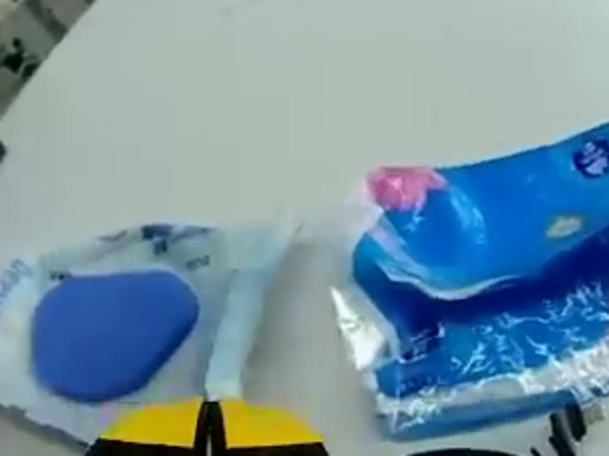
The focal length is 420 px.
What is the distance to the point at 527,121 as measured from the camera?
18.9cm

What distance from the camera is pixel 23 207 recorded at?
0.344m

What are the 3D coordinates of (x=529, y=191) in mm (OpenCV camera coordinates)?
(98, -13, 164)

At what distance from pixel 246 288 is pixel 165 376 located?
0.174ft

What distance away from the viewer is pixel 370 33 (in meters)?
0.279

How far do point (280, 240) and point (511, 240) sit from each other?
0.338ft

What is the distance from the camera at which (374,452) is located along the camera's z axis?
137mm

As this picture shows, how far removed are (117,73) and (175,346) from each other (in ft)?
1.253

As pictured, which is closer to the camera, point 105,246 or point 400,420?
point 400,420

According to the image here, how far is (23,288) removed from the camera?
232 mm

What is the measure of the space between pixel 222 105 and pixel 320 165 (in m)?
0.115

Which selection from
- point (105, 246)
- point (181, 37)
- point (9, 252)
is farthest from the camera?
point (181, 37)

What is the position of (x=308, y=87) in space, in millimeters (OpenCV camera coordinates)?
(5, -92, 271)

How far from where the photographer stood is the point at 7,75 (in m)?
3.564

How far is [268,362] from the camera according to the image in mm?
172

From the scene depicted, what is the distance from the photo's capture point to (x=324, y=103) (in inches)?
10.03

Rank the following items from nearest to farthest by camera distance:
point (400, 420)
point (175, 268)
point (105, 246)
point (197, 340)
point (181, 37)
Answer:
1. point (400, 420)
2. point (197, 340)
3. point (175, 268)
4. point (105, 246)
5. point (181, 37)

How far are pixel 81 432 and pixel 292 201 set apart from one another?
0.158m

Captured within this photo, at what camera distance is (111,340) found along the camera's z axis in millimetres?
187

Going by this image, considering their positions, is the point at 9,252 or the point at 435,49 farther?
the point at 9,252

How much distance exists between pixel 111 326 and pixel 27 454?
0.333 ft

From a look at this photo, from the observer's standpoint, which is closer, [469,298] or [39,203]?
[469,298]

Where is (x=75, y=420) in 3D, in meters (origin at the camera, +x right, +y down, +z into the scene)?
(-0.105, 0.098, 0.170)
